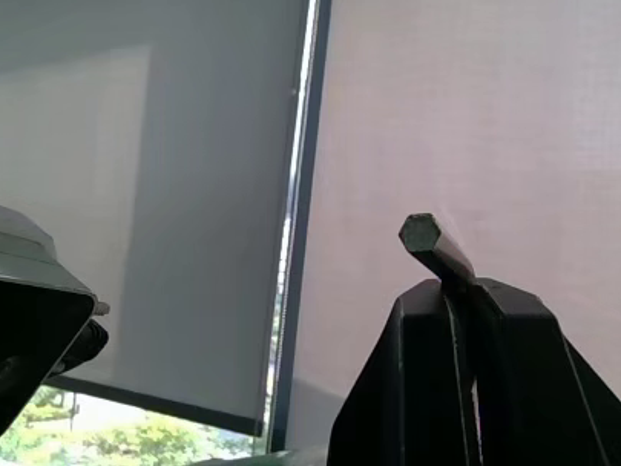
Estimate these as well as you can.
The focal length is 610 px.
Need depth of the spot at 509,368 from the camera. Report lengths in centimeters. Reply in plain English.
It's 6.7 cm away.
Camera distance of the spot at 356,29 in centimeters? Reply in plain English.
80.5 cm or so.
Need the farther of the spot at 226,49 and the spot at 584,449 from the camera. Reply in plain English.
The spot at 226,49 is farther.
